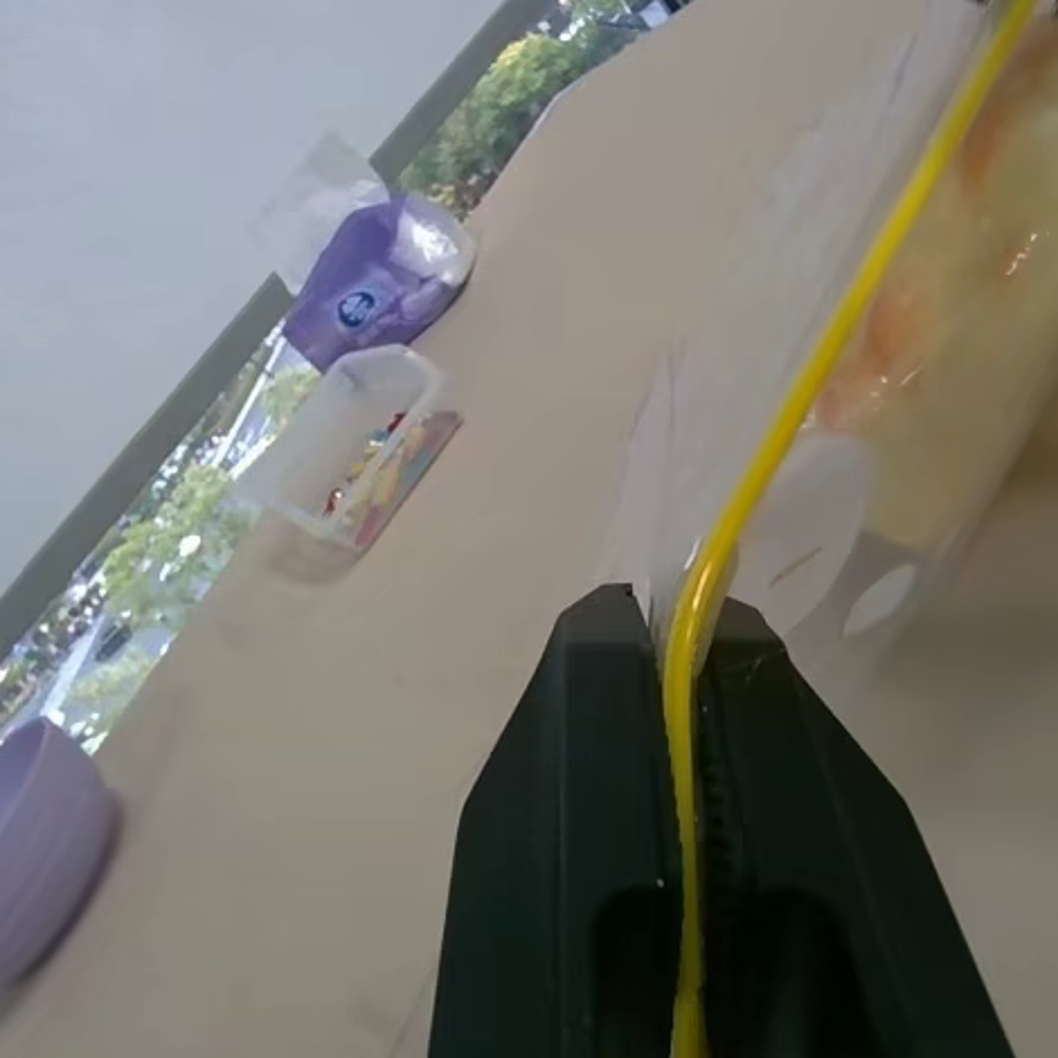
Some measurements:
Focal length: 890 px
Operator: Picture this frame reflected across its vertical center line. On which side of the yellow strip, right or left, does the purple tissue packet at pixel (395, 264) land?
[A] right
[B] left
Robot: A
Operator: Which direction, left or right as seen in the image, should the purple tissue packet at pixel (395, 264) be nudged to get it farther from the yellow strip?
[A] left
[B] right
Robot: A
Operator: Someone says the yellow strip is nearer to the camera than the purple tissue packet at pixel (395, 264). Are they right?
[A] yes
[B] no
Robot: A
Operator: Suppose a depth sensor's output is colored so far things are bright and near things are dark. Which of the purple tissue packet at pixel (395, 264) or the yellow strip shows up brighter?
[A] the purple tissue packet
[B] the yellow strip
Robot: A
